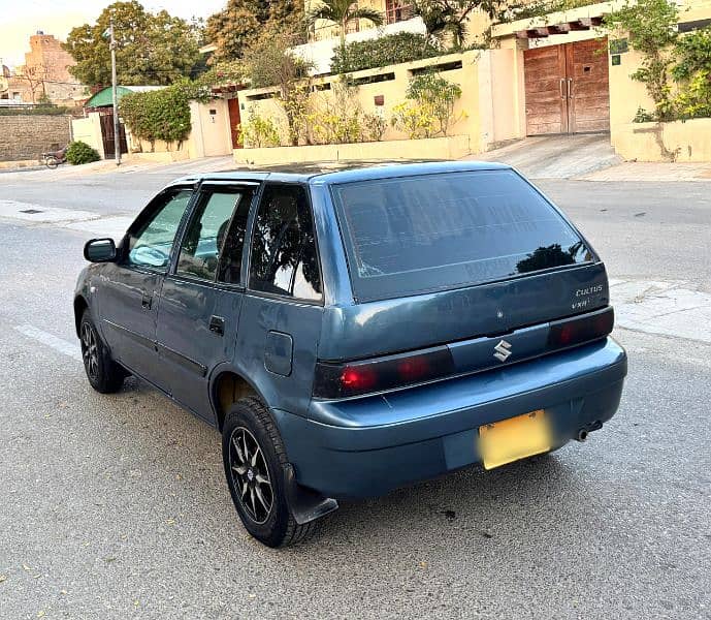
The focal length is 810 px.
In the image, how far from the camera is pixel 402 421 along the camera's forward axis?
3076 millimetres

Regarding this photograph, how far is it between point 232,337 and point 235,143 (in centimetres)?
3576

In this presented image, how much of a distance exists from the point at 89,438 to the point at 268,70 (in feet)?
86.4

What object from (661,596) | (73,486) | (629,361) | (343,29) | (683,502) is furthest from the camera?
(343,29)

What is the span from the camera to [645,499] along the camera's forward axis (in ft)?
12.1

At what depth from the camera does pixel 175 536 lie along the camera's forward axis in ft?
12.1

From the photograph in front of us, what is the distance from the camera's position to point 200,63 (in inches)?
2109

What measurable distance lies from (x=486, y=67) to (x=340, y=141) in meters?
5.95

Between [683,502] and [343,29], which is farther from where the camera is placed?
[343,29]

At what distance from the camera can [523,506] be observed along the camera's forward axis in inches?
147

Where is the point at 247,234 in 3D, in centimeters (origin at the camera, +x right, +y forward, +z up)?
(-50, 372, 35)

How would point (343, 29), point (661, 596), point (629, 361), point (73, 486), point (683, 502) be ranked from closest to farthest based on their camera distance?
1. point (661, 596)
2. point (683, 502)
3. point (73, 486)
4. point (629, 361)
5. point (343, 29)

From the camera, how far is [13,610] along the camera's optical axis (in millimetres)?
3184

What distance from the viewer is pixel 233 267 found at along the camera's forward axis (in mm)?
3754

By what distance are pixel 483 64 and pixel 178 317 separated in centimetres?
2000

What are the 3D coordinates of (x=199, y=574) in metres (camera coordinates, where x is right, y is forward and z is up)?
(-0.64, 3.35, -1.09)

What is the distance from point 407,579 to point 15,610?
1.54 m

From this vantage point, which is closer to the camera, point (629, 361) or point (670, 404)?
point (670, 404)

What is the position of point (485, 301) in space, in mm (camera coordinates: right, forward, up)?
(533, 3326, 36)

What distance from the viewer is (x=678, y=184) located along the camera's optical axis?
1489cm

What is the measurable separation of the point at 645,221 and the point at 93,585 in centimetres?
996

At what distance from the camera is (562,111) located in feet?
74.7
